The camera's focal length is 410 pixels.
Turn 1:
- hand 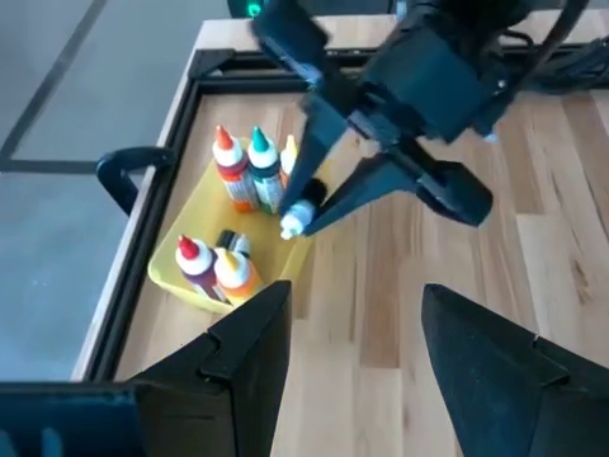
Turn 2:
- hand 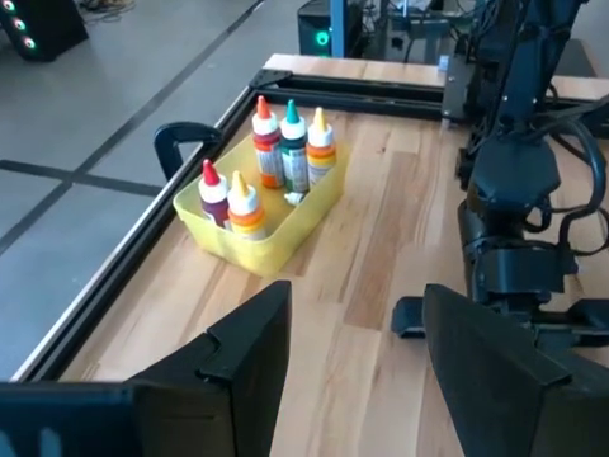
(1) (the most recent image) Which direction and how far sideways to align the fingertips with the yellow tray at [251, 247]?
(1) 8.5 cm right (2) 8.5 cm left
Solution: (2)
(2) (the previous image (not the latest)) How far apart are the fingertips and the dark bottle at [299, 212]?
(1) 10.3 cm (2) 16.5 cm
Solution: (2)
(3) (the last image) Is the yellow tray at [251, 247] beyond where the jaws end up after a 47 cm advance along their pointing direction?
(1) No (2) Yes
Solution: (1)
